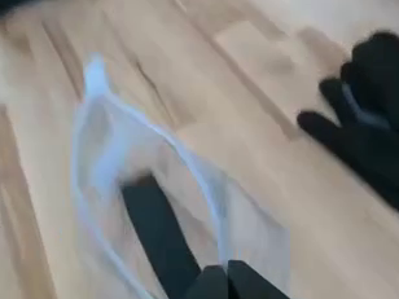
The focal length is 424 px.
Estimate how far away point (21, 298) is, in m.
0.30
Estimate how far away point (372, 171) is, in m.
0.29
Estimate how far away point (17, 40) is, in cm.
50.7
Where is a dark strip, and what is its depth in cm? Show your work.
Location: (157, 239)
Edges: (142, 248), (181, 230)
Size in the image = √((181 − 142)² + (248 − 230)²) = 43 px
Real size ≈ 3.1 cm
Distance = focal length × real size ÷ size in the image = 424 × 3.1 ÷ 43 = 30.6 cm
